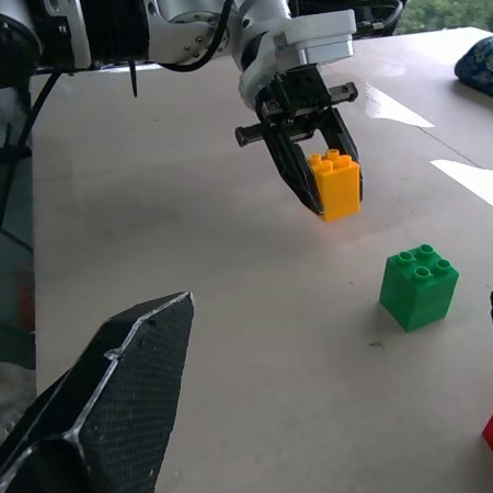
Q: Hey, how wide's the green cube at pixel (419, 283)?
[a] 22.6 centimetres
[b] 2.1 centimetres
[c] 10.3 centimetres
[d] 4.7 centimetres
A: d
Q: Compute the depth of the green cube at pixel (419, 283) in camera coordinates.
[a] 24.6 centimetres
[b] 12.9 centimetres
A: a
